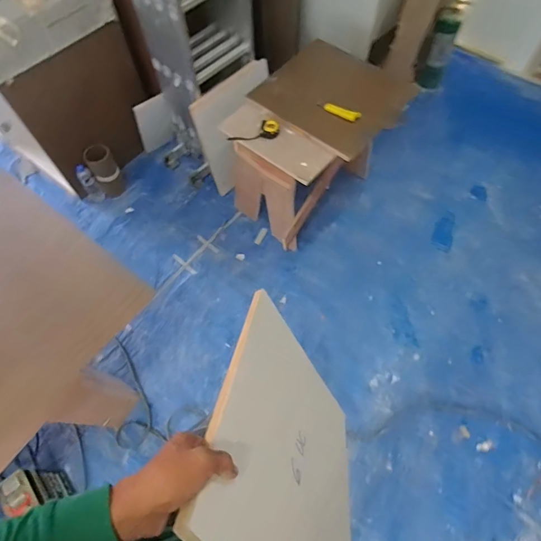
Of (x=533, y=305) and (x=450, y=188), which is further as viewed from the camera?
(x=450, y=188)

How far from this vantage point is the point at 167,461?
15.47 inches

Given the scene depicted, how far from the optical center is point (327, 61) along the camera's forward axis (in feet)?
4.900

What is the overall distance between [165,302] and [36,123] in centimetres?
96.8

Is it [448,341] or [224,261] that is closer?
[448,341]

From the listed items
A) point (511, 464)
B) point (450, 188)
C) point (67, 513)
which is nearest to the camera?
point (67, 513)

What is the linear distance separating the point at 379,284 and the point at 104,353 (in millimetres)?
1225

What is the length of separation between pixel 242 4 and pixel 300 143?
2.480 feet

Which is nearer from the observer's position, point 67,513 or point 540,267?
point 67,513

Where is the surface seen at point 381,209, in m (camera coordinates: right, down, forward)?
(0.550, -0.301, 1.856)

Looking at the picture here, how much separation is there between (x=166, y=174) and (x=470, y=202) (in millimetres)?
1572

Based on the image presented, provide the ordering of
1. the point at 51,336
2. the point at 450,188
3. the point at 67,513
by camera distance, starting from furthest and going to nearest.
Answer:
the point at 450,188, the point at 51,336, the point at 67,513

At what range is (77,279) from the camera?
1.024m

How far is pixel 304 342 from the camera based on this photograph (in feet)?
5.104

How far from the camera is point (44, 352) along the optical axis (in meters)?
0.959

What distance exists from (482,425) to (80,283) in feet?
4.833

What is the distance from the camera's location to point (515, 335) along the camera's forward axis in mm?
1534

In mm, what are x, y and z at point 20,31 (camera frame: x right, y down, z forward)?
(-889, -850, 1331)

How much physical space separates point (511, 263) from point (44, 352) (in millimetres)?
1830

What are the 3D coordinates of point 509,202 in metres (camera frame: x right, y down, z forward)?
(1.188, -0.338, 1.861)

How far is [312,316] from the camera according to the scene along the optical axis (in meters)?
1.611

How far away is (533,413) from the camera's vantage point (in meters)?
1.419

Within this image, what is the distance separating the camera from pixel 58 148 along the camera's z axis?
1814 mm
